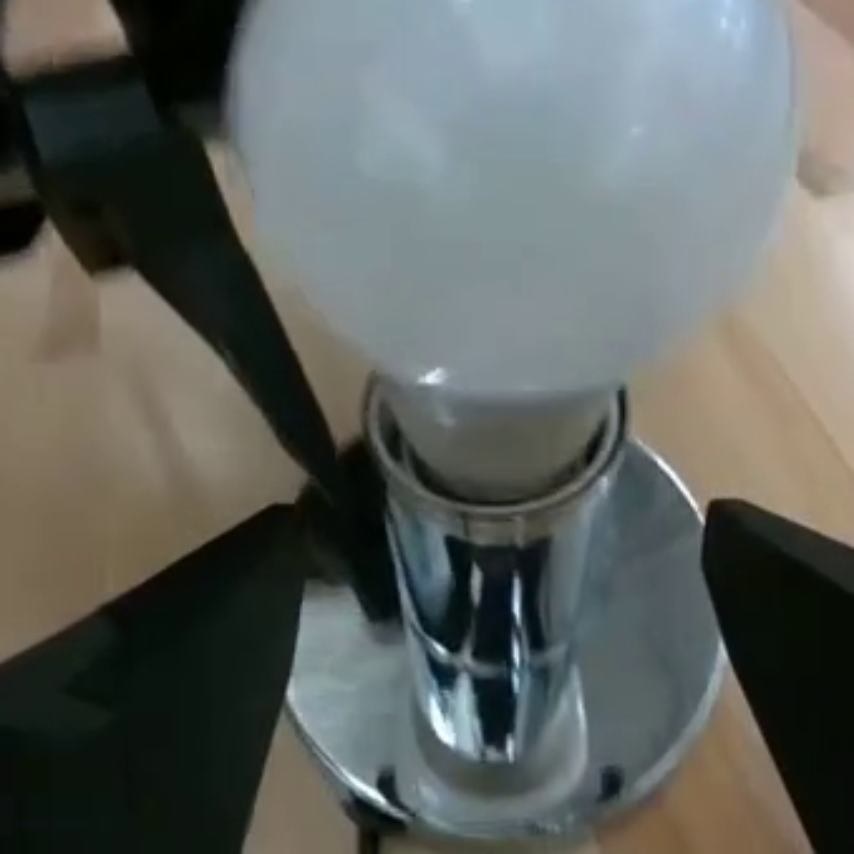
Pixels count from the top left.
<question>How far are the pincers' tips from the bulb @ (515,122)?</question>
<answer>5.6cm</answer>
